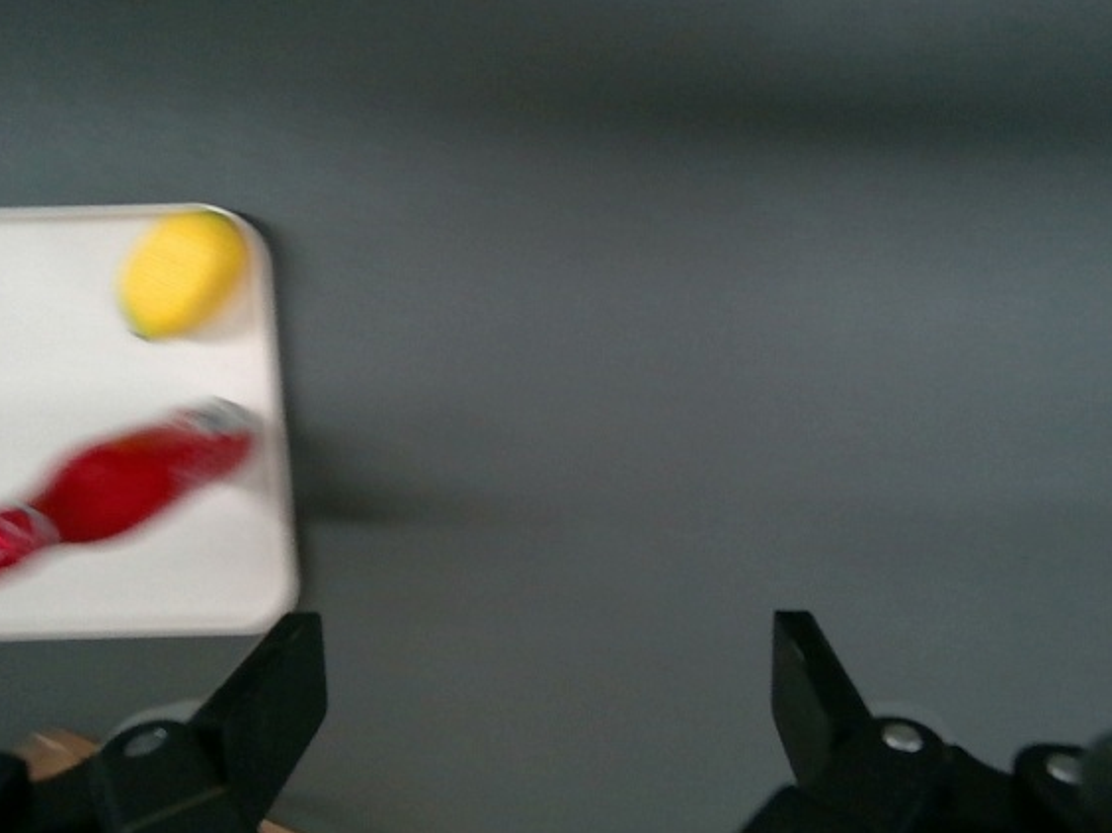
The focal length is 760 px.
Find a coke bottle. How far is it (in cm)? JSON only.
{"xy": [111, 486], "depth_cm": 35.5}
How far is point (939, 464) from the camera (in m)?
0.482
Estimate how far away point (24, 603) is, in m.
0.484
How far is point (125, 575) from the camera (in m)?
0.483
